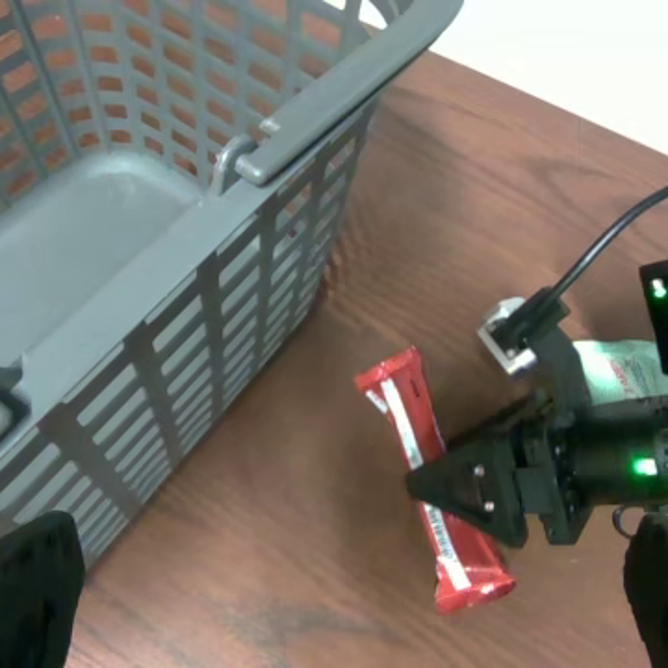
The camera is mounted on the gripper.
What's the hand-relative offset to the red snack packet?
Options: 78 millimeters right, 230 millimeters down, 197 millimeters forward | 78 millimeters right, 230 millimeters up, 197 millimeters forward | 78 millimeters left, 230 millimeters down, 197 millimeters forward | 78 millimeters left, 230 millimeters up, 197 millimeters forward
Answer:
78 millimeters right, 230 millimeters down, 197 millimeters forward
